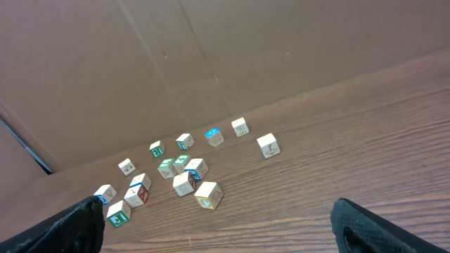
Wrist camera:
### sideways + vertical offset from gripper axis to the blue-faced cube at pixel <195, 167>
5.4 cm to the left; 18.4 cm down

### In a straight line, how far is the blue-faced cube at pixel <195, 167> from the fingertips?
35.0 cm

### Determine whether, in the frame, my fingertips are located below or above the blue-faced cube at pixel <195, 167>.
below

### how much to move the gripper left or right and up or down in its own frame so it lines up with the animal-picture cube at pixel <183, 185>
7.3 cm to the left; 19.9 cm down

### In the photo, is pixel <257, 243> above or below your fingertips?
below

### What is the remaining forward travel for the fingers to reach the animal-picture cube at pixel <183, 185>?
25.9 cm

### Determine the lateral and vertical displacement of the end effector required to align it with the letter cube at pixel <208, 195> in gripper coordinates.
2.4 cm to the left; 17.4 cm down

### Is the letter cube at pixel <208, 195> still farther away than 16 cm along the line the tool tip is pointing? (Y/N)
Y

